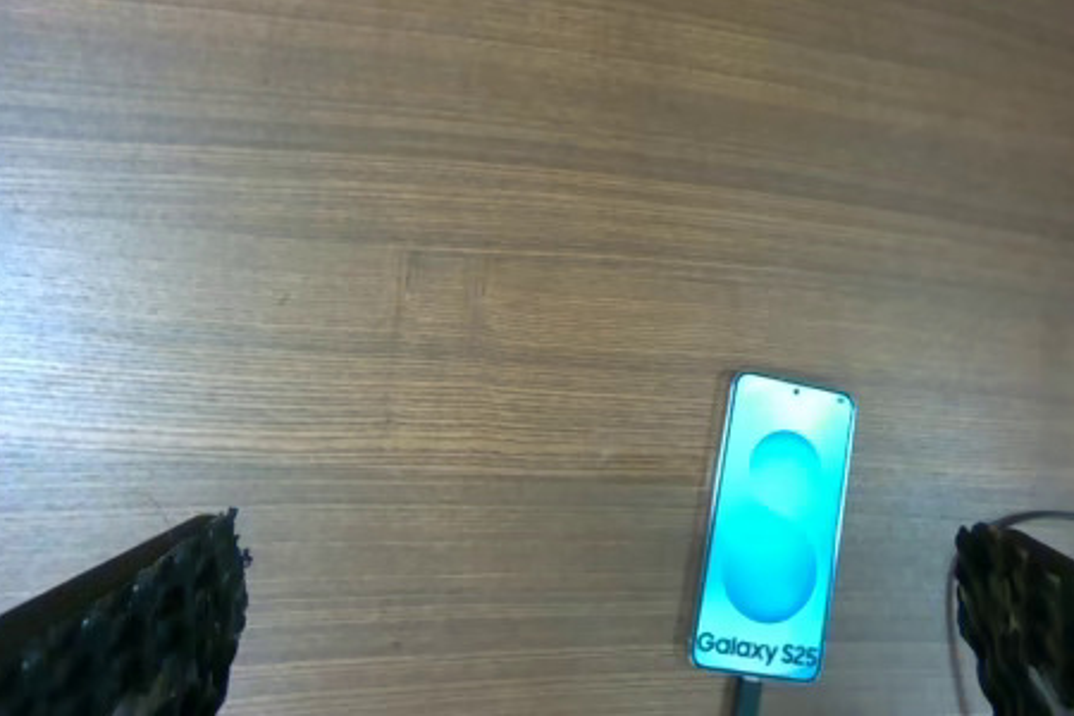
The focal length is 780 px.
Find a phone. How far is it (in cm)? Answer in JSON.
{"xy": [788, 433], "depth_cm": 40.0}
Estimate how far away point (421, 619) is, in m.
0.349
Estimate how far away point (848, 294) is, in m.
0.433
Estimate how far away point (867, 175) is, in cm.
44.9
